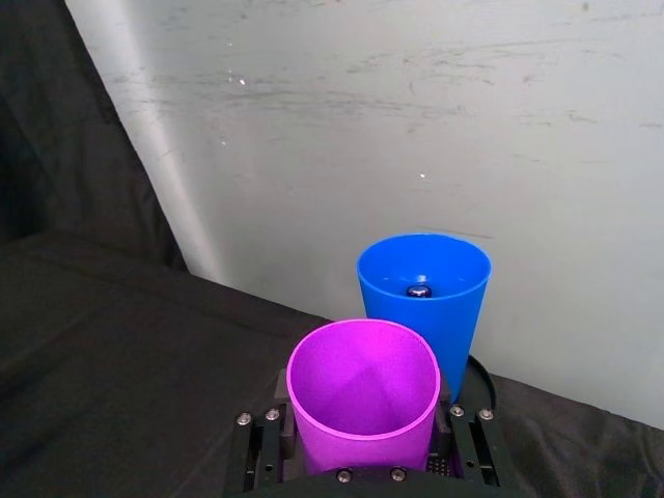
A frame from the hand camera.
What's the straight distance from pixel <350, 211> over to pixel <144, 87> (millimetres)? 500 millimetres
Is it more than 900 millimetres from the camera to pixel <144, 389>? No
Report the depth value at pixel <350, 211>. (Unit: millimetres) 722 millimetres
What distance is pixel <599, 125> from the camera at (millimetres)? 465 millimetres
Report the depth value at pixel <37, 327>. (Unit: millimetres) 481 millimetres
